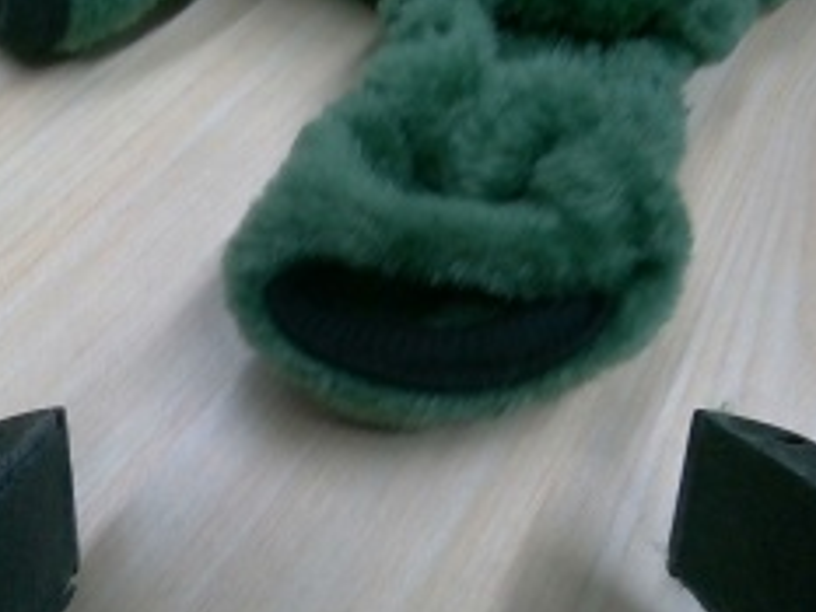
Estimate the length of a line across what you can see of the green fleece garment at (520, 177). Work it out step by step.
Actual size ≈ 5.4 cm
Endpoints: (337, 101), (689, 248)
Size in pixels = √((689 - 337)² + (248 - 101)²) = 381 px
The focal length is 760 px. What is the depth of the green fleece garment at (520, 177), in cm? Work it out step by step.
Depth = focal length × actual size / size in pixels = 760 × 5.4 / 381 = 10.8 cm
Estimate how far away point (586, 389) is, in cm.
12.4
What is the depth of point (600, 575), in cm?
11.0
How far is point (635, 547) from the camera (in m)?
0.112
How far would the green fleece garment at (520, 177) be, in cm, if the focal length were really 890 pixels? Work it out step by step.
Depth = focal length × actual size / size in pixels = 890 × 5.4 / 381 = 12.6 cm
